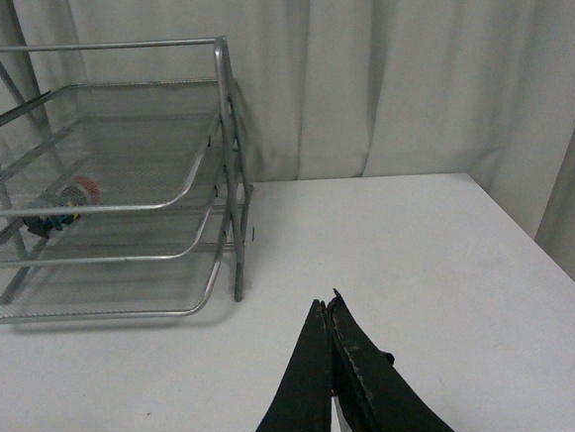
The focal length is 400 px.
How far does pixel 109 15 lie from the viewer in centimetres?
53.0

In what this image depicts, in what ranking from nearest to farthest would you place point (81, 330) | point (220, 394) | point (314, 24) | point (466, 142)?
point (220, 394), point (81, 330), point (314, 24), point (466, 142)

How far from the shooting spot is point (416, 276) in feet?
1.623

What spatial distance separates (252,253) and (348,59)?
1.025 feet

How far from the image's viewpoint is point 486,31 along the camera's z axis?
1.865 feet

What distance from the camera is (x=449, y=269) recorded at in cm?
50.5

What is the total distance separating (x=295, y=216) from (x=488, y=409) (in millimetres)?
361

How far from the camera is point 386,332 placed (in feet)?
1.380

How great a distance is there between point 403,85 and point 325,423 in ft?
1.973

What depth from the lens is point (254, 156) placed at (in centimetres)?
66.3

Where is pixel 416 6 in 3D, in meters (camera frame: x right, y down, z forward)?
(0.174, -0.283, 0.535)

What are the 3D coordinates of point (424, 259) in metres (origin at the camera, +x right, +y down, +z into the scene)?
(0.180, 0.057, 0.523)

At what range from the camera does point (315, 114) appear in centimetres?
62.1

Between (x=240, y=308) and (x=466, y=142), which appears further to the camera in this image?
(x=466, y=142)

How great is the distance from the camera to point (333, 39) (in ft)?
1.833

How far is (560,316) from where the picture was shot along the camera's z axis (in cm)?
43.6

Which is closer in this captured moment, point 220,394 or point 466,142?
point 220,394

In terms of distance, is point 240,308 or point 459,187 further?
point 459,187

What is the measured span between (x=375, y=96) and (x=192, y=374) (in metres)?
0.471

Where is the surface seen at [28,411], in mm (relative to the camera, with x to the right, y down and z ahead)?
(-239, 180, 353)

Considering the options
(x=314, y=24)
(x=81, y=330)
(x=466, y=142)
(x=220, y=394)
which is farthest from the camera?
(x=466, y=142)

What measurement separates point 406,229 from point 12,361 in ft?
1.688

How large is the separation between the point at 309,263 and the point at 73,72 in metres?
0.446
